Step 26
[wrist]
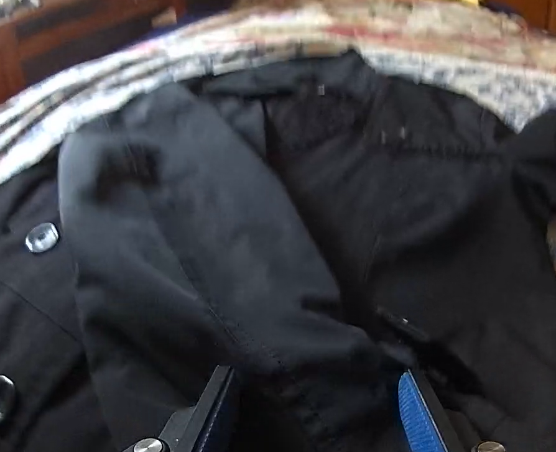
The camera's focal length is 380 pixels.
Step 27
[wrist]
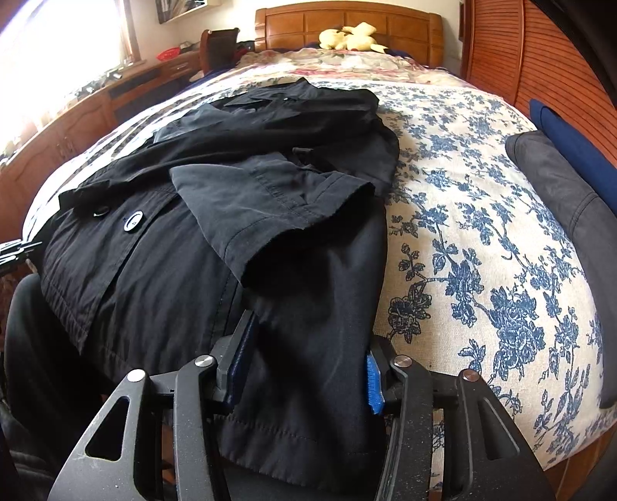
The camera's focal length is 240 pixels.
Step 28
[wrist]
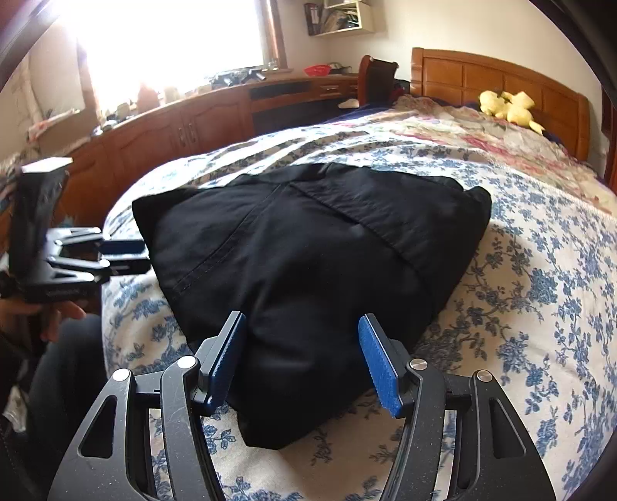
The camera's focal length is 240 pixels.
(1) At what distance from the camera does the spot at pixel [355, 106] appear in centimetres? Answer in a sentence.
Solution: In camera coordinates, the spot at pixel [355, 106] has a depth of 136.7 centimetres.
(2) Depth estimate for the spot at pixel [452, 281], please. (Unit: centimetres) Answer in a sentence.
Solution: The camera sees the spot at pixel [452, 281] at a depth of 16.0 centimetres.
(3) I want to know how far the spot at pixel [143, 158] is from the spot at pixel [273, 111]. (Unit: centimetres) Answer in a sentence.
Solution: The distance from the spot at pixel [143, 158] to the spot at pixel [273, 111] is 79.9 centimetres.
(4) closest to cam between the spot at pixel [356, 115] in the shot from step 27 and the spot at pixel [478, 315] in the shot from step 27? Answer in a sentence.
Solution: Checking the spot at pixel [356, 115] in the shot from step 27 against the spot at pixel [478, 315] in the shot from step 27, the one with less depth is the spot at pixel [478, 315] in the shot from step 27.
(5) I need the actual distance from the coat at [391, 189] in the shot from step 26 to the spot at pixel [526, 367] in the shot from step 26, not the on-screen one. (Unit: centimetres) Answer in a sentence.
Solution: The distance from the coat at [391, 189] in the shot from step 26 to the spot at pixel [526, 367] in the shot from step 26 is 14.3 centimetres.
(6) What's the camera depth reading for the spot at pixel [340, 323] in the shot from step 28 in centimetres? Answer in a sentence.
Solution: From where the picture was taken, the spot at pixel [340, 323] in the shot from step 28 is about 12.5 centimetres away.
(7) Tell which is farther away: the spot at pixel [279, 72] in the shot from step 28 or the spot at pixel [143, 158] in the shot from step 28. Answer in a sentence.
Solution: Of the spot at pixel [279, 72] in the shot from step 28 and the spot at pixel [143, 158] in the shot from step 28, the one with the larger depth is the spot at pixel [279, 72] in the shot from step 28.
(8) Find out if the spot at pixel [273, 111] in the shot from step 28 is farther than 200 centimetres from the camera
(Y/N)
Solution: N
